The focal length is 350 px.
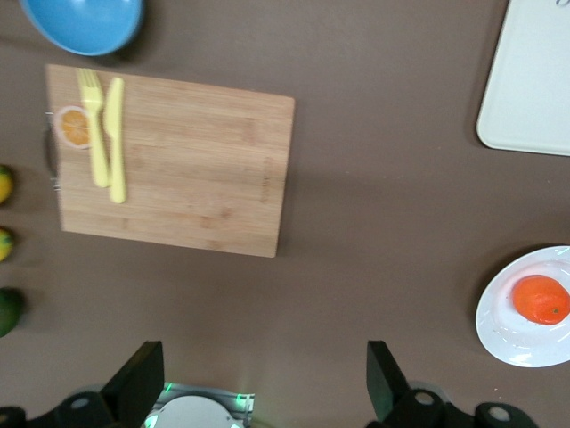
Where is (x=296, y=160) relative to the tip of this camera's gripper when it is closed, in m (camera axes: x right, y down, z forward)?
(0.022, -0.144, 0.333)

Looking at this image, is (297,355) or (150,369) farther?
(297,355)

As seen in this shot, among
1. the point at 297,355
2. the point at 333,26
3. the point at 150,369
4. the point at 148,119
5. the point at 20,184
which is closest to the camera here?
the point at 150,369

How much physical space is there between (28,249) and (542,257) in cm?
80.7

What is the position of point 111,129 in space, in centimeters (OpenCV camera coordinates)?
(-24.2, -12.1, 47.1)

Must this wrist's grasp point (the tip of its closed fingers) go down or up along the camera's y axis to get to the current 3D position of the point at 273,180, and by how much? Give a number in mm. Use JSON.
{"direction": "up", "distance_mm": 115}

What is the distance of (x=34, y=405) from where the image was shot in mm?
662

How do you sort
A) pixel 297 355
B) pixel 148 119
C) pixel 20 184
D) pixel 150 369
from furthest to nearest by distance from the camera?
pixel 297 355 → pixel 20 184 → pixel 148 119 → pixel 150 369

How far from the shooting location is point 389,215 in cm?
52.1

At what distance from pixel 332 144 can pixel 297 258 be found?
0.602 feet

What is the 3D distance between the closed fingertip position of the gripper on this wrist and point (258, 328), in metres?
0.450

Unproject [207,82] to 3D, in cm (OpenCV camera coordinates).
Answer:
(-10.9, -18.2, 46.4)

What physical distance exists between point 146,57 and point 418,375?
0.677 m

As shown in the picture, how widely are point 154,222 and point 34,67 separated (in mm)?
259

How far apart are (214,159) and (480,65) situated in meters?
0.378

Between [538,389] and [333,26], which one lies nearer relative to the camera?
[333,26]

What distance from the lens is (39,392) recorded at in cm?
65.1

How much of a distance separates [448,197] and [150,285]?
49.1 cm

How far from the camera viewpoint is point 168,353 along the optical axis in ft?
2.016

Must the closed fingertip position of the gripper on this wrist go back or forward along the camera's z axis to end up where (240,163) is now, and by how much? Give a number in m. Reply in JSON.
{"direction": "forward", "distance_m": 0.323}

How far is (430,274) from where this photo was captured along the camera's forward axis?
21.80 inches

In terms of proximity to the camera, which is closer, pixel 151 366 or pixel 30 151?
pixel 151 366

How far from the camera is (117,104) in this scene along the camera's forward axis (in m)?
0.461

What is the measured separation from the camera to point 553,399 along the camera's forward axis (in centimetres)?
63.6

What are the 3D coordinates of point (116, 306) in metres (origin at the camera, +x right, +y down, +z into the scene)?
(-0.292, 0.150, 0.583)

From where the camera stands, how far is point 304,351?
0.608 metres

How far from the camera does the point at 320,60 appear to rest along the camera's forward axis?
0.452 meters
